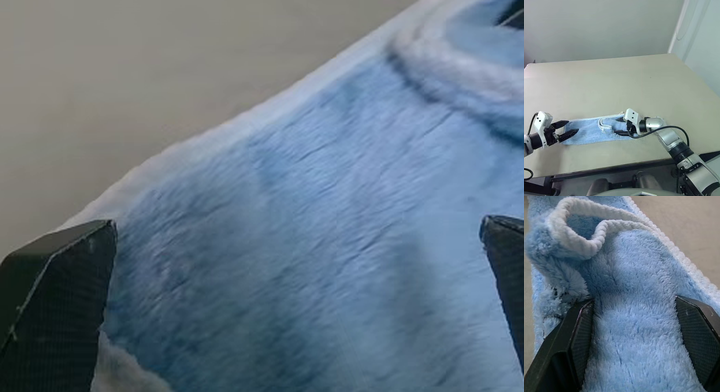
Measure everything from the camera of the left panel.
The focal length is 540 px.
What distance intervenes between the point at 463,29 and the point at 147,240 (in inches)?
5.89

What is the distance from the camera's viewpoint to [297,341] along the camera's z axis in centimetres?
11.8

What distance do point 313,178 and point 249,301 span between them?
4.0 cm

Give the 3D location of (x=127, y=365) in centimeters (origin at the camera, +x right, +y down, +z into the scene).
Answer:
(-2.5, 3.1, 9.9)

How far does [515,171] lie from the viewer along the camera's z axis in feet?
0.542

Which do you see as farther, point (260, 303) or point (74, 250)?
point (260, 303)

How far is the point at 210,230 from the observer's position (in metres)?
0.122

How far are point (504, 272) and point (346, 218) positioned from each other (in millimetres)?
46

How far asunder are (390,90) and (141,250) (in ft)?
0.318

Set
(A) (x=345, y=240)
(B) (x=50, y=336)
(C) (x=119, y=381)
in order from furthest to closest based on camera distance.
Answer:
(A) (x=345, y=240) → (C) (x=119, y=381) → (B) (x=50, y=336)

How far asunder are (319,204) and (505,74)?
7.3 centimetres

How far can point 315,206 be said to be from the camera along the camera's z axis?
0.453 ft

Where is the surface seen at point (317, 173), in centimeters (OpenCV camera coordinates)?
(1.4, -0.6, 14.4)

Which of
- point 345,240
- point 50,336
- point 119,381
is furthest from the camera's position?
point 345,240

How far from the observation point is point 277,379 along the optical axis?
11.1 centimetres

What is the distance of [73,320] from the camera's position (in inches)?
3.14

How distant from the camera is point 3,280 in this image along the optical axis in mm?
70

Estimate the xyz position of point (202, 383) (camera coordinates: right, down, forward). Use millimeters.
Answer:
(-12, 36, 104)

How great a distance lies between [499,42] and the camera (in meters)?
0.207

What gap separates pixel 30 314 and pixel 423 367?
0.090 metres

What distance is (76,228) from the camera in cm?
9.3

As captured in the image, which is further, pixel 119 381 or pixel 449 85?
pixel 449 85
